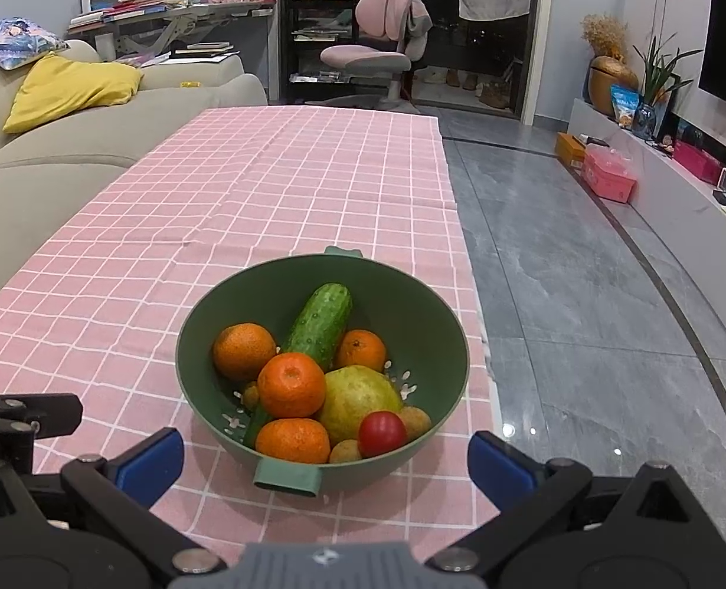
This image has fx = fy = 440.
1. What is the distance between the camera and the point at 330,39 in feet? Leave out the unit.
7.9
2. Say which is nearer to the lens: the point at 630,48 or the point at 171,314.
point at 171,314
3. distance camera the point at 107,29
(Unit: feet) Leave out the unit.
4.9
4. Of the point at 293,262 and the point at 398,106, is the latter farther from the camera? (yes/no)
Yes.
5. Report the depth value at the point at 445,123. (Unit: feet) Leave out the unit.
8.2
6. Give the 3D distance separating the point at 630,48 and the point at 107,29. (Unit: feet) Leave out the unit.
8.9
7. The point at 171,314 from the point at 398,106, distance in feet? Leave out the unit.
7.1
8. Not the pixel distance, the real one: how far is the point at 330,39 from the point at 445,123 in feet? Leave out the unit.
2.9
